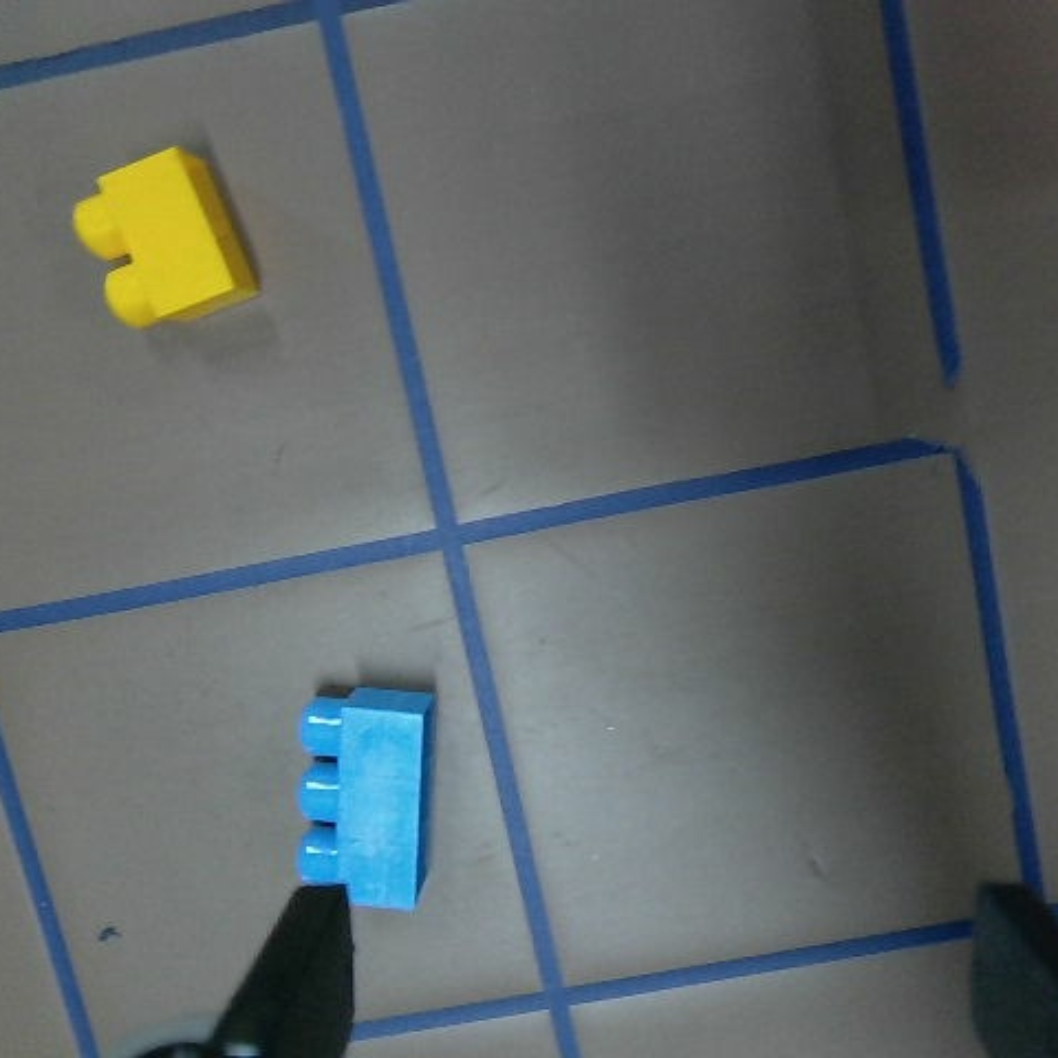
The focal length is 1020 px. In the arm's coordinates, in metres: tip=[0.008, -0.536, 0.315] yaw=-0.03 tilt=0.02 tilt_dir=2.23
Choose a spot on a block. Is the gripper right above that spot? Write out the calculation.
Block: pixel (155, 214)
Where the gripper would land: (631, 589)
Gap right in the picture ≈ -0.197 m
Gap up in the picture ≈ 0.168 m
Picture right, in the arm's axes = (cos(yaw), sin(yaw)) = (cos(-0.03), sin(-0.03)) = (1.000, -0.030)
Picture up, in the arm's axes = (-sin(yaw), cos(yaw)) = (0.030, 1.000)
Move = gap right * picture right + gap up * picture up = -0.197 * (1.000, -0.030) + 0.168 * (0.030, 1.000) = (-0.192, 0.174) m
Target = tip + move = (0.008, -0.536) + (-0.192, 0.174) = (-0.184, -0.362) m
Length of the move = sqrt((-0.192)^2 + 0.174^2) = 0.259 m
Lined up (within 0.02 m)? 0.259 >= 0.02, so no
